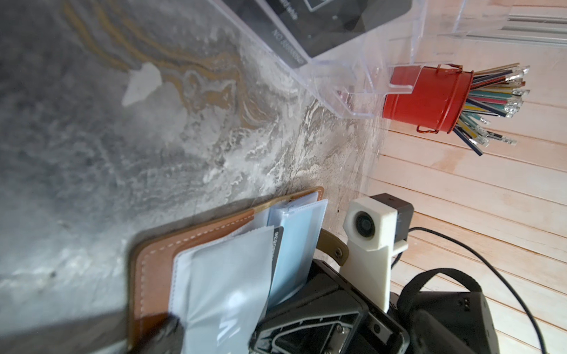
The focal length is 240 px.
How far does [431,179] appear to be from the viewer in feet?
2.055

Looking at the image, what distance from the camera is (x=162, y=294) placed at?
86 mm

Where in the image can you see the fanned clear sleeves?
(227, 284)

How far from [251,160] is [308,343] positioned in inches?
5.61

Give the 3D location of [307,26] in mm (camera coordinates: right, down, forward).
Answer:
(10, -54, 94)

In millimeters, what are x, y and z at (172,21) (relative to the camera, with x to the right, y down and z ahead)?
(-30, -39, 68)

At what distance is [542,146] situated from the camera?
0.528 metres

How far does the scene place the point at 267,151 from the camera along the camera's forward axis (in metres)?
0.128

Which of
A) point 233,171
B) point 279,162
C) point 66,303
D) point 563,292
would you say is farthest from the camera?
point 563,292

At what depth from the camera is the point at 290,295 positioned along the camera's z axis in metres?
0.176

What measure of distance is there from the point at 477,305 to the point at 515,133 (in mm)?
579

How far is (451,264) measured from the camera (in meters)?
0.604

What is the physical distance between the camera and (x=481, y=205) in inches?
22.73

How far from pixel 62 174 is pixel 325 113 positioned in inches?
6.33

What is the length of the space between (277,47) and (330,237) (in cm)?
16.5

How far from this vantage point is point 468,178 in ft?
1.938

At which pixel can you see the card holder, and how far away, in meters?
(154, 266), 0.081 meters

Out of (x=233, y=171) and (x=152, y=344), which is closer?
(x=152, y=344)

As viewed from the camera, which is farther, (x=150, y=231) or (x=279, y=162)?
(x=279, y=162)
